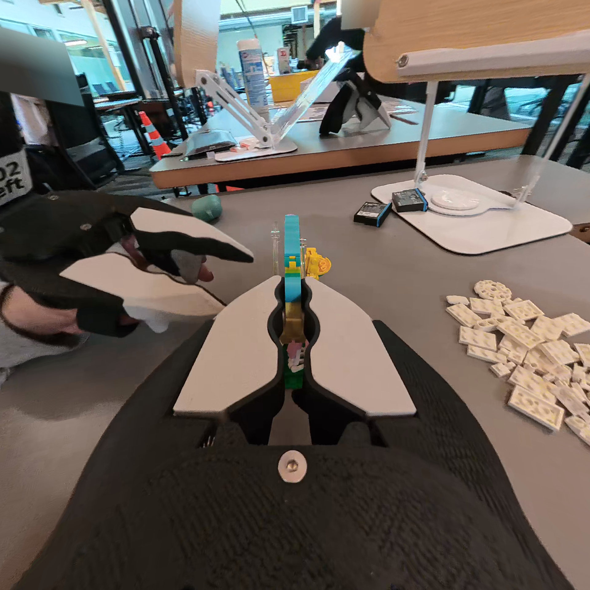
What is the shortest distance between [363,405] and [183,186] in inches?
21.49

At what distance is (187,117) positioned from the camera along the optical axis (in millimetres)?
4868

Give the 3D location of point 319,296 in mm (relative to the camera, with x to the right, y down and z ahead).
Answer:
(11, 1, 109)

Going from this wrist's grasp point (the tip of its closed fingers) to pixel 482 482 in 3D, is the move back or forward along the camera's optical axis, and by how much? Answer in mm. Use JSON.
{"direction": "back", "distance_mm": 93}

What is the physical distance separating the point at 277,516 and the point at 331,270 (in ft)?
0.819

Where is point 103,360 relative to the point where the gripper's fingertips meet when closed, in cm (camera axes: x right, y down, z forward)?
(-16.7, 6.6, 7.2)

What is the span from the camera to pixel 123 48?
663 mm

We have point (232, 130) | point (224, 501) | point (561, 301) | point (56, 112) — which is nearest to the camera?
point (224, 501)

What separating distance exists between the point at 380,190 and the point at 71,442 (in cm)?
47.9

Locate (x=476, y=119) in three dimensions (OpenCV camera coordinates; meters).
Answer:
(0.418, -0.405, 0.569)

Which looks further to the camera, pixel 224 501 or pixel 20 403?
pixel 20 403

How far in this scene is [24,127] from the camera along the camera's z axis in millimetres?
1626

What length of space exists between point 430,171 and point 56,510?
0.634 metres

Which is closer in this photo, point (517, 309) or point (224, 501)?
point (224, 501)

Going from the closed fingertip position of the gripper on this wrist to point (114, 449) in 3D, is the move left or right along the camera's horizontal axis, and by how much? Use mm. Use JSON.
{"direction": "left", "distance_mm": 41}

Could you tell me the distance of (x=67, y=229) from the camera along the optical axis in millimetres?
154

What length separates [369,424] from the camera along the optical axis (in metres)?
0.062

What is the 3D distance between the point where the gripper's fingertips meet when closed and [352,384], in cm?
8.3

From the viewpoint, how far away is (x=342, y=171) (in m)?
0.520

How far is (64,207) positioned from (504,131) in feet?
2.251

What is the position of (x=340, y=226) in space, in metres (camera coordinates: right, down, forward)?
(0.064, -0.099, 0.355)

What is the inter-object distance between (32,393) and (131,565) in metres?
0.247

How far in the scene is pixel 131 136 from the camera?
4389mm

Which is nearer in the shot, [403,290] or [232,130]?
[403,290]

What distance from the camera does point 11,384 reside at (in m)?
0.206

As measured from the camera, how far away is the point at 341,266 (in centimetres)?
28.4

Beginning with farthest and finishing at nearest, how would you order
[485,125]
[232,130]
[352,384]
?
1. [232,130]
2. [485,125]
3. [352,384]
